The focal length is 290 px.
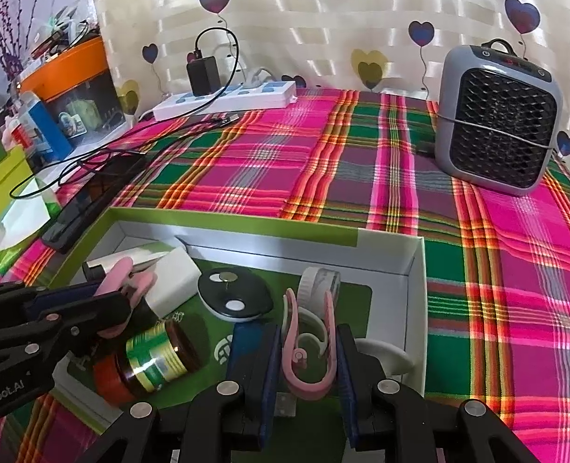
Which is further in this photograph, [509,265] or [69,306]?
[509,265]

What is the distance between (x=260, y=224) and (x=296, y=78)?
40.0 cm

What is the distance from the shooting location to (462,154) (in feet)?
0.69

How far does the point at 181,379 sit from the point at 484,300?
18.8cm

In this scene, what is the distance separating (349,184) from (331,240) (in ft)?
0.32

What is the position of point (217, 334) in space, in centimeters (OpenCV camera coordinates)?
(-3.9, 5.8, 15.4)

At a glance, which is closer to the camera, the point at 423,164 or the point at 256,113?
the point at 423,164

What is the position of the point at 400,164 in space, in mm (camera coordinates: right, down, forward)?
(110, -67, 258)

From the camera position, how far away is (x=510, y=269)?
15.7 centimetres

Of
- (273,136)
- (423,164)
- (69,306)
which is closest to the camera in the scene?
(69,306)

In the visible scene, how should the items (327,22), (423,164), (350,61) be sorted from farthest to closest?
(350,61) > (327,22) > (423,164)

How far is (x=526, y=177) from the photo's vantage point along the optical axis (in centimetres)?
18.8

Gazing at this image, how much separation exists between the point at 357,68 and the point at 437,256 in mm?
379

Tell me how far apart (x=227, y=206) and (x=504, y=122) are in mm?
248

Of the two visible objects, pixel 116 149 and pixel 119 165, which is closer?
pixel 119 165

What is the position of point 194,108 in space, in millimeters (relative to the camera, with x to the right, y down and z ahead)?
(-152, -207, 434)

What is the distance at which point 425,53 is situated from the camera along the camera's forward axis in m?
0.35

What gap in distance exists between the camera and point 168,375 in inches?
4.69

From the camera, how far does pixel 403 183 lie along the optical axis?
9.42 inches

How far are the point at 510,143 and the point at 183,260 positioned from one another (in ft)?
0.89

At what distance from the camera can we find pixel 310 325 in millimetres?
118

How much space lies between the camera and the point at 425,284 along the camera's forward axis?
123 mm

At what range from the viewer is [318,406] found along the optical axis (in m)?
0.12
